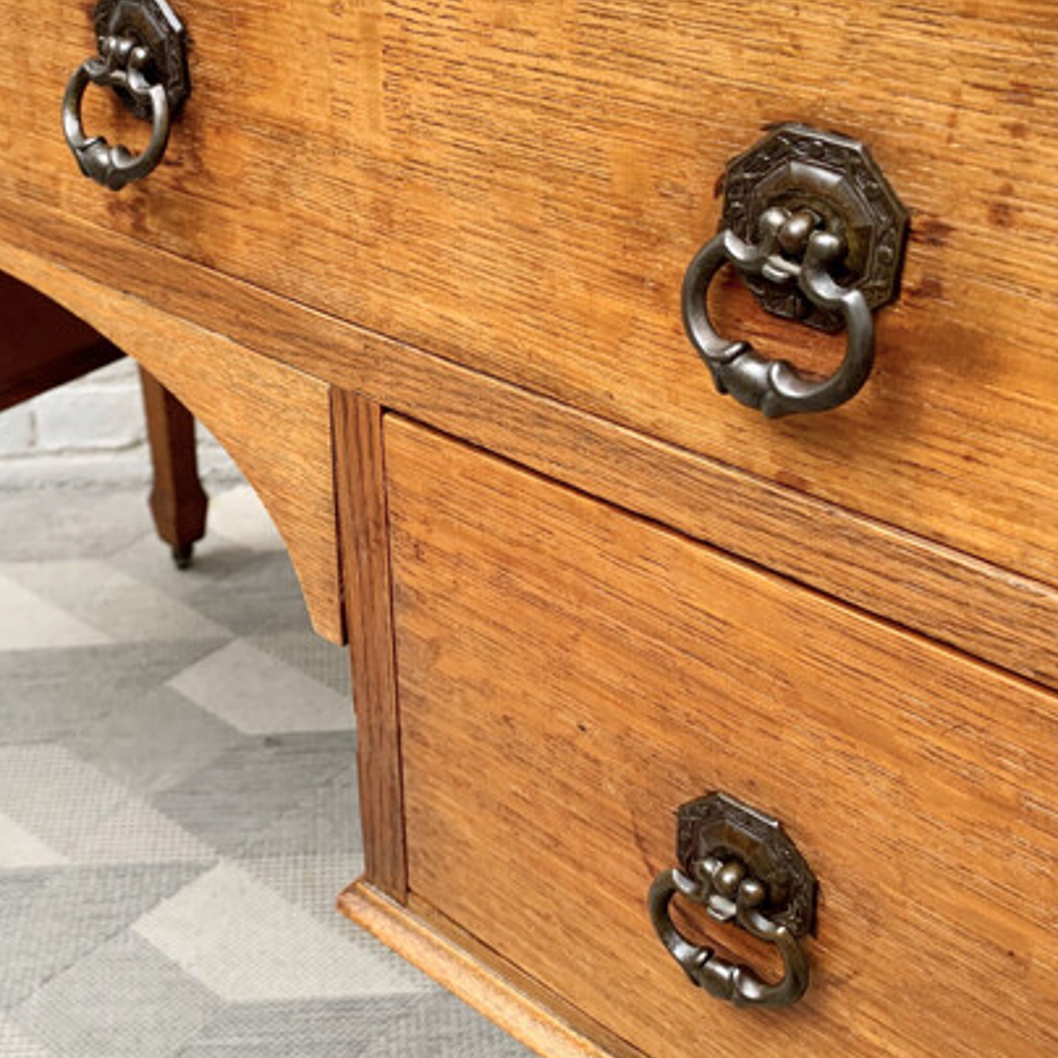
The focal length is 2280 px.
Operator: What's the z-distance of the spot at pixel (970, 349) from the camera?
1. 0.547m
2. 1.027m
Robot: 1
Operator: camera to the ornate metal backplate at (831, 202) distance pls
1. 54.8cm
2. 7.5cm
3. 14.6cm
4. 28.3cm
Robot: 1
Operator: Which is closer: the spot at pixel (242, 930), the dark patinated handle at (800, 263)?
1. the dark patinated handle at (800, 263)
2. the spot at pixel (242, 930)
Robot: 1
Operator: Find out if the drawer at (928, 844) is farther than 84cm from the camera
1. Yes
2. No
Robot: 2
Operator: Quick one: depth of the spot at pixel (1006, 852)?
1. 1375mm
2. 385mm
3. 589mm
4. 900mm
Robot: 3
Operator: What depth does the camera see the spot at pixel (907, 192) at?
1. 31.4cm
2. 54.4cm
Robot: 2
